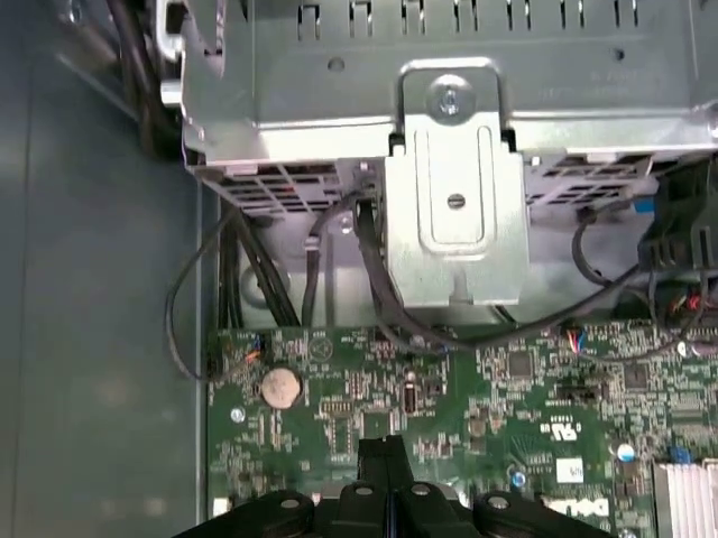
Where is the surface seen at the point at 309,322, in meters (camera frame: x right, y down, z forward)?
(-0.026, 0.026, 0.243)

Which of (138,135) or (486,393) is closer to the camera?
(138,135)

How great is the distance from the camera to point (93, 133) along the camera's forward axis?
0.149 metres

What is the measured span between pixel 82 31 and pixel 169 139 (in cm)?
4.6

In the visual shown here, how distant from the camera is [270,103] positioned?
0.160 m

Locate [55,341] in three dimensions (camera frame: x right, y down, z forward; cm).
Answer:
(-8.8, 2.0, 12.8)

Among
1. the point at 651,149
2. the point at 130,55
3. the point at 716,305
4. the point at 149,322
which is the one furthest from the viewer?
the point at 716,305

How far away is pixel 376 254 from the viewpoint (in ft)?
0.539

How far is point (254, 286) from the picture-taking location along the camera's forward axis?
25.2 cm

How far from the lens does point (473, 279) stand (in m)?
0.151

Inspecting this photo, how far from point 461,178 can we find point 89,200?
126mm

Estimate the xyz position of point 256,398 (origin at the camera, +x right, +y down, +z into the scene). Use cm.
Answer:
(-5.2, 6.5, 23.2)

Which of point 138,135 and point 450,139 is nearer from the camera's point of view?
point 450,139

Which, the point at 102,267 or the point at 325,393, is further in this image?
the point at 325,393

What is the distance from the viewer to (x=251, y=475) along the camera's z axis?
0.751 ft

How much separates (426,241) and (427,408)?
11.1cm

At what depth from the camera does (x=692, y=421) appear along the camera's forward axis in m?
0.222

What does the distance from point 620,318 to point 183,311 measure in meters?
0.227

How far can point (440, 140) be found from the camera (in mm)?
157

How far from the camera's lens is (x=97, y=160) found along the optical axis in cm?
15.1

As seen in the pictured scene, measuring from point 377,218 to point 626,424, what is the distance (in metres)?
0.169

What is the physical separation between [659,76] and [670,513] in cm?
19.8

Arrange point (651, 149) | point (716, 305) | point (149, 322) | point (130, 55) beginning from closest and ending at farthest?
point (130, 55) < point (651, 149) < point (149, 322) < point (716, 305)
